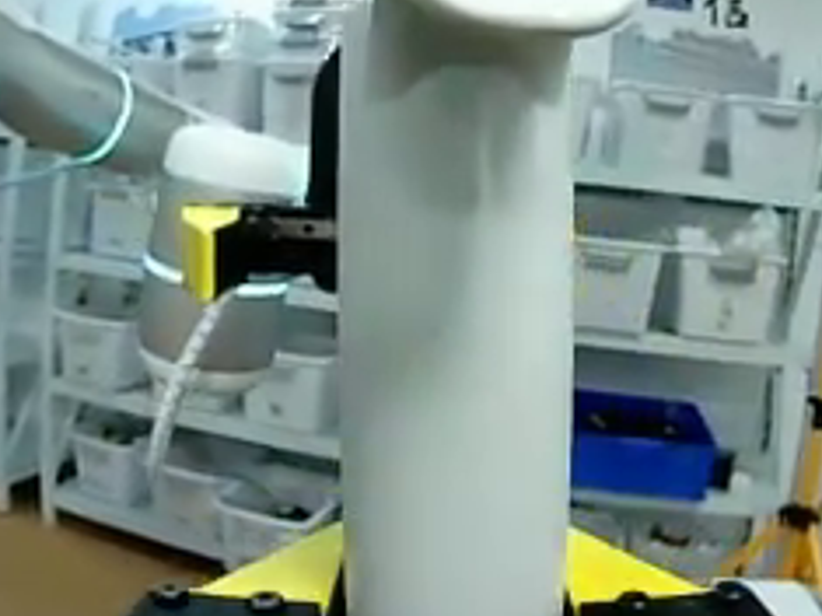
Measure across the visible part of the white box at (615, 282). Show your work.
Physical size ≈ 22.3 cm
Edge pixels: (611, 331), (620, 244)
Size in pixels = sqrt((620 - 611)^2 + (331 - 244)^2) = 87 px
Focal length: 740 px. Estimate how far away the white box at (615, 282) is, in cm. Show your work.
Depth = focal length * physical size / size in pixels = 740 * 22.3 / 87 = 189.7 cm
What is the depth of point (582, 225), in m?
2.272
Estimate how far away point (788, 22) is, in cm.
230.0
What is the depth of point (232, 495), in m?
2.014
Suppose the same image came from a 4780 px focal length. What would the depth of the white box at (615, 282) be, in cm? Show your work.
Depth = focal length * physical size / size in pixels = 4780 * 22.3 / 87 = 1225.2 cm
